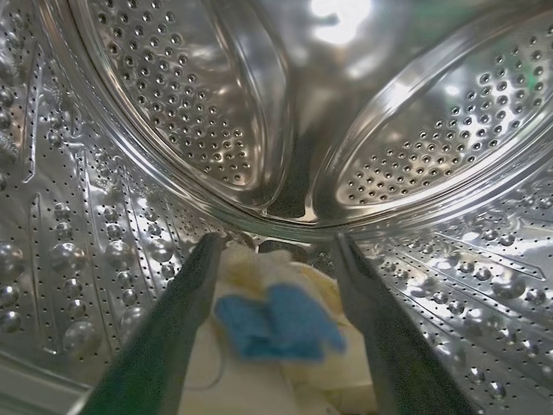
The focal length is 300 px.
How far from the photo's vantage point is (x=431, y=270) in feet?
0.896

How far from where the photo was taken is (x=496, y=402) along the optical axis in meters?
0.192

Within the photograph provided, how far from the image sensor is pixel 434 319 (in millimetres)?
245

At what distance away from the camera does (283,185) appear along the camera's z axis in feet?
1.066

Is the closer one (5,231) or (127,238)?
(5,231)

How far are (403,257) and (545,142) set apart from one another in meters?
0.159

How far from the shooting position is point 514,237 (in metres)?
0.245

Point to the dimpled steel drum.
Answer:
[183,98]

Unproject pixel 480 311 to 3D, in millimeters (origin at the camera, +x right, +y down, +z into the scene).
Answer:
(163, 83, 232)

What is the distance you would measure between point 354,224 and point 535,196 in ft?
0.537

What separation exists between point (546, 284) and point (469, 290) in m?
0.053

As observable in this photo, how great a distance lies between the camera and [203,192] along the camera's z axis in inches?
12.30

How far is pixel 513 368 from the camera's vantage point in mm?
198

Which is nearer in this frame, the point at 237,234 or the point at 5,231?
the point at 5,231

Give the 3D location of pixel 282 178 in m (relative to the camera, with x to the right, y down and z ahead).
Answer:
(0.006, -0.031, 0.321)

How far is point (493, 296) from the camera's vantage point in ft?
0.764

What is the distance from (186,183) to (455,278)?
269 mm
